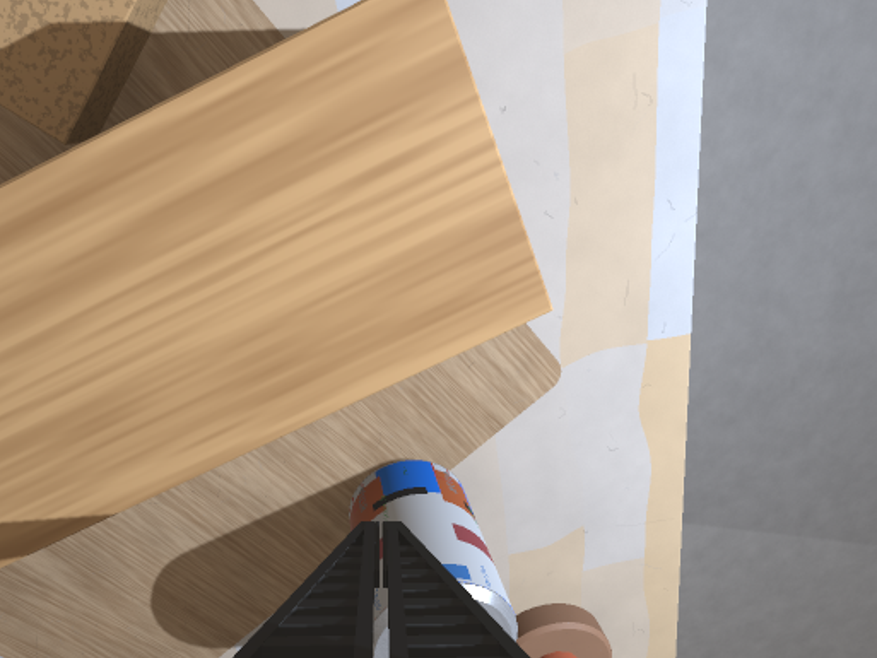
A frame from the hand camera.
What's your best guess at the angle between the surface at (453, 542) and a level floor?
approx. 90 deg

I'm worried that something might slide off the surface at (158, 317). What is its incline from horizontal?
approx. 0 deg

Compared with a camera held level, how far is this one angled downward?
approx. 66 deg

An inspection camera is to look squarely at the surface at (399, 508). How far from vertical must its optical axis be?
approx. 90 deg

